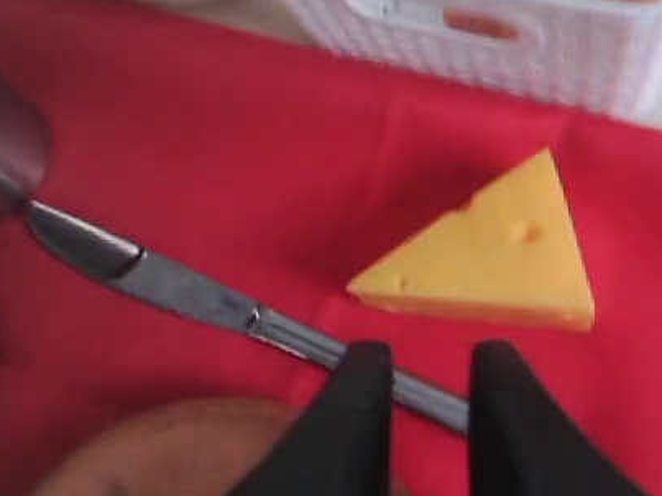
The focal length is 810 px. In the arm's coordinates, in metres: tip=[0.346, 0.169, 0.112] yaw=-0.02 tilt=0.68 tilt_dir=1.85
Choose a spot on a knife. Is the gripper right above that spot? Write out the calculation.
Knife: pixel (202, 293)
Going straight down, the gripper lands at: (518, 412)
Offset right in the image: about -0.106 m
Offset up in the image: about 0.036 m
Image right, in the arm's axes = (cos(yaw), sin(yaw)) = (cos(-0.02), sin(-0.02)) = (1.000, -0.020)
Image up, in the arm's axes = (-sin(yaw), cos(yaw)) = (0.020, 1.000)
Move = offset right * image right + offset up * image up = -0.106 * (1.000, -0.020) + 0.036 * (0.020, 1.000) = (-0.105, 0.038) m
Target = tip + move = (0.346, 0.169) + (-0.105, 0.038) = (0.241, 0.207) m
Length of the move = sqrt((-0.105)^2 + 0.038^2) = 0.112 m
Lined up (within 0.02 m)? 0.112 >= 0.02, so no
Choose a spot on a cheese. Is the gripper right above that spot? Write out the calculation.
Cheese: pixel (488, 258)
Going straight down, the gripper lands at: (518, 412)
Offset right in the image: about -0.006 m
Offset up in the image: about 0.041 m
Image right, in the arm's axes = (cos(yaw), sin(yaw)) = (cos(-0.02), sin(-0.02)) = (1.000, -0.020)
Image up, in the arm's axes = (-sin(yaw), cos(yaw)) = (0.020, 1.000)
Move = offset right * image right + offset up * image up = -0.006 * (1.000, -0.020) + 0.041 * (0.020, 1.000) = (-0.005, 0.041) m
Target = tip + move = (0.346, 0.169) + (-0.005, 0.041) = (0.341, 0.210) m
Length of the move = sqrt((-0.005)^2 + 0.041^2) = 0.041 m
Lined up (within 0.02 m)? 0.041 >= 0.02, so no
